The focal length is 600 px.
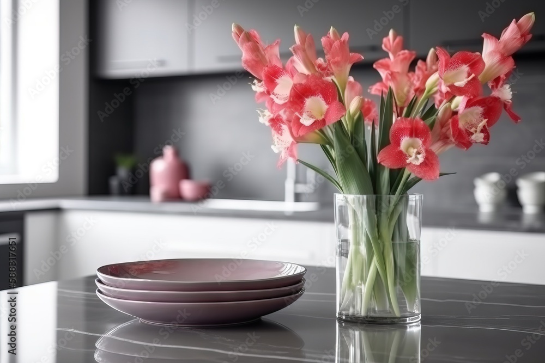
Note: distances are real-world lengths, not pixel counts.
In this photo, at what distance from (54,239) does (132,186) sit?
790 mm

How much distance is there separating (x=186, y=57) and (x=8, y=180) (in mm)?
1145

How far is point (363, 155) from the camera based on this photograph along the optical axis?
89cm

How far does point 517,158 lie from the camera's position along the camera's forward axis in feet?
9.43

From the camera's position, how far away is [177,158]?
3.39 m

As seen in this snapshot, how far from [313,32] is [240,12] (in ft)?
1.42

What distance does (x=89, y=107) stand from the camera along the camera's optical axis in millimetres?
3539

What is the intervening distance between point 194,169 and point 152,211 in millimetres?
808

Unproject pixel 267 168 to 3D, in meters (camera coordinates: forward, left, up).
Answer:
(3.42, 0.03, 0.07)

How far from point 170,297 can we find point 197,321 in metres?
0.06

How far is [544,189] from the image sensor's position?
263cm

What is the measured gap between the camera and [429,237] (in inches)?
91.2

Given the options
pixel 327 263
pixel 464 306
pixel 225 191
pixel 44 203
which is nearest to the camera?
pixel 464 306

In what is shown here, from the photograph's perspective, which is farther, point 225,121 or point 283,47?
point 225,121

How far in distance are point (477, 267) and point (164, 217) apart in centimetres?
142

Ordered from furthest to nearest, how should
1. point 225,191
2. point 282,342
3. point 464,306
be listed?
point 225,191 → point 464,306 → point 282,342

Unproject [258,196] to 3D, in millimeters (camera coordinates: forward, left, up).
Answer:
(3447, 79, -84)

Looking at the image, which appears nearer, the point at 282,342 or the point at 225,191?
the point at 282,342

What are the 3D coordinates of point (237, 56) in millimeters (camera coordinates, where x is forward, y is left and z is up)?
(3082, 177, 638)

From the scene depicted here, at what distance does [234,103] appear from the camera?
11.5 feet

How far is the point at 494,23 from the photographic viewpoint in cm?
258

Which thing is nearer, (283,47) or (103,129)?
(283,47)

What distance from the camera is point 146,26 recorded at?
3.34 meters
